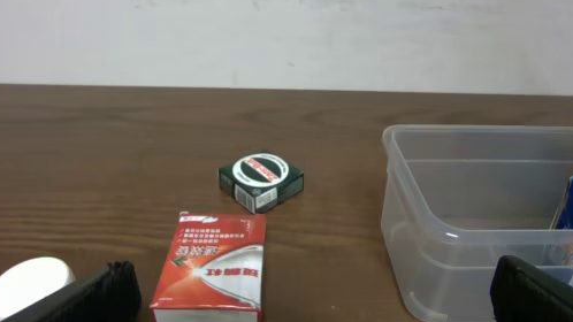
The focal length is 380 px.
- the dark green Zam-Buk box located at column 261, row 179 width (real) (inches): 2.6
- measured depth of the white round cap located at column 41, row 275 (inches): 6.4
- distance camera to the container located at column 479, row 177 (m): 0.337
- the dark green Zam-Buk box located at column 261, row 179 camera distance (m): 0.363
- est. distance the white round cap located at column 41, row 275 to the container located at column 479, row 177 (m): 0.324
